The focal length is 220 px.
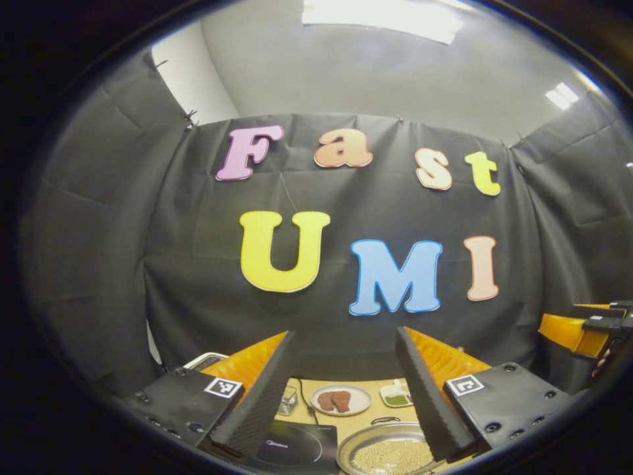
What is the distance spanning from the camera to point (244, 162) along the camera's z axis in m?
0.931

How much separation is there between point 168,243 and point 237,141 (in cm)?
67.8

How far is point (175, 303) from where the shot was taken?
2.472ft

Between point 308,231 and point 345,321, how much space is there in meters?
0.411

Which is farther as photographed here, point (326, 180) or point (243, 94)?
point (243, 94)

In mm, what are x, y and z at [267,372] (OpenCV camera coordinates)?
(-29, 80, 88)

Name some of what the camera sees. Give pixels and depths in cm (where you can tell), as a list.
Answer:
- induction cooktop (296, 448)
- small divided dish (396, 396): 50.7 cm
- table (355, 422)
- pot (385, 452)
- thin dark handle (386, 419)

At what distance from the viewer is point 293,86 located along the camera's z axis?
1915 millimetres

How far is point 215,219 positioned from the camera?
0.845 meters

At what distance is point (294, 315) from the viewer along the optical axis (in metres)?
0.735

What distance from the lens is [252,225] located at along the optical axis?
828 millimetres

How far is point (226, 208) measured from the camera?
858 mm

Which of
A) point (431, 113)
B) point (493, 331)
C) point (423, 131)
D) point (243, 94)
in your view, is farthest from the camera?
point (243, 94)

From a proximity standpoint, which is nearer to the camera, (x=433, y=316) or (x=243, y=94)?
(x=433, y=316)

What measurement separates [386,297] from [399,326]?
14.7cm

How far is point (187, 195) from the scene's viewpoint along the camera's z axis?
2.902ft

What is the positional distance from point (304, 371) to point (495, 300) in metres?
0.911

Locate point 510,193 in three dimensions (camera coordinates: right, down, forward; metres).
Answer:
(1.080, -0.293, 0.783)
